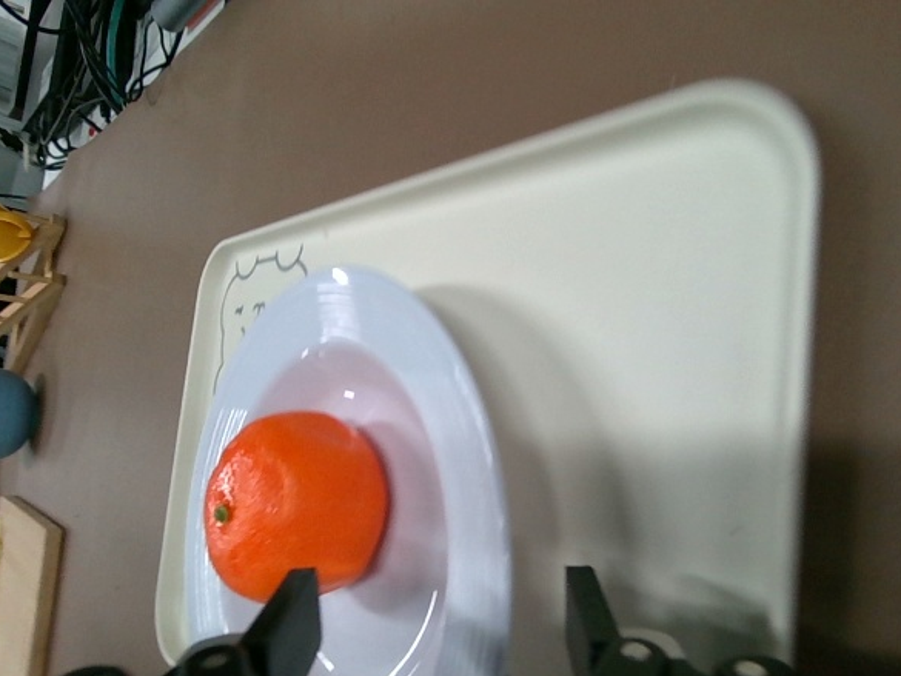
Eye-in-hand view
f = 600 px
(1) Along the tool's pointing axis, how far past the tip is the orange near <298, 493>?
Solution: Roughly 5 cm.
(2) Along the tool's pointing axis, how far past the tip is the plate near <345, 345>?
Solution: Roughly 8 cm.
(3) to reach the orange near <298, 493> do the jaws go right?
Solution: no
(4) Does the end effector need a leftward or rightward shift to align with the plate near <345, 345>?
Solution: It's left for the plate near <345, 345>.
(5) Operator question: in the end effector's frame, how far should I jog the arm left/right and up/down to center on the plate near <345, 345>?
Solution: It's 4 cm to the left and 6 cm up in the gripper's frame.
